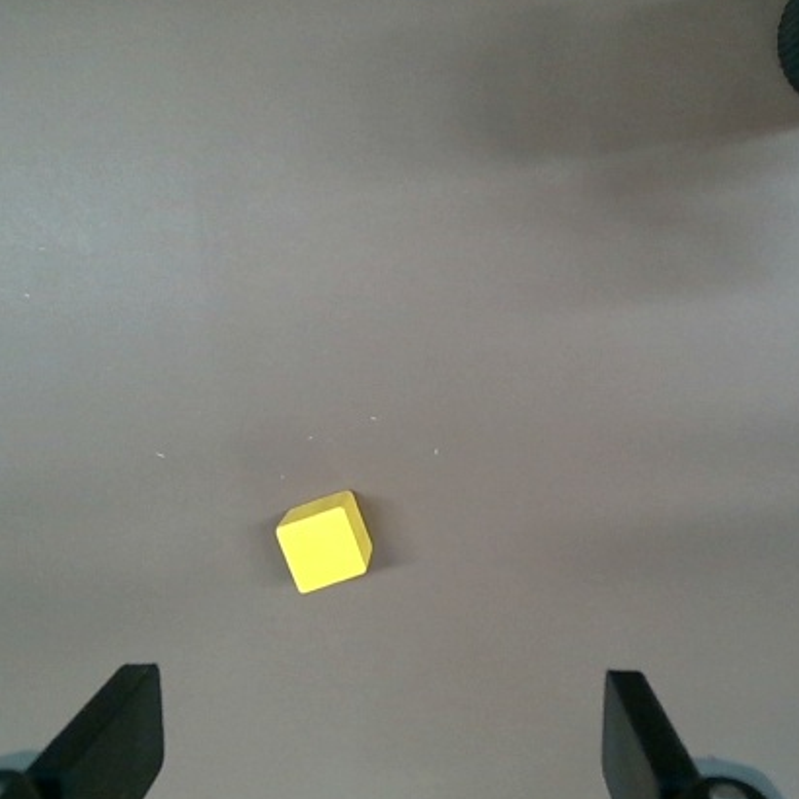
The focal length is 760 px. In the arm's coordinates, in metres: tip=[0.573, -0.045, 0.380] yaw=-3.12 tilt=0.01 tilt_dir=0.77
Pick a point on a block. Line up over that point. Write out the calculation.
Block: at (324, 538)
Spot straight below the gripper: (423, 431)
Offset right in the image: about -0.064 m
Offset up in the image: about -0.062 m
Image right, in the arm's axes = (cos(yaw), sin(yaw)) = (cos(-3.12), sin(-3.12)) = (-1.000, -0.022)
Image up, in the arm's axes = (-sin(yaw), cos(yaw)) = (0.022, -1.000)
Move = offset right * image right + offset up * image up = -0.064 * (-1.000, -0.022) + (-0.062) * (0.022, -1.000) = (0.063, 0.063) m
Goal = tip + move = (0.573, -0.045) + (0.063, 0.063) = (0.636, 0.018) m
Length of the move = sqrt(0.063^2 + 0.063^2) = 0.089 m
Lined up to begin with (within 0.02 m)? 0.089 >= 0.02, so no
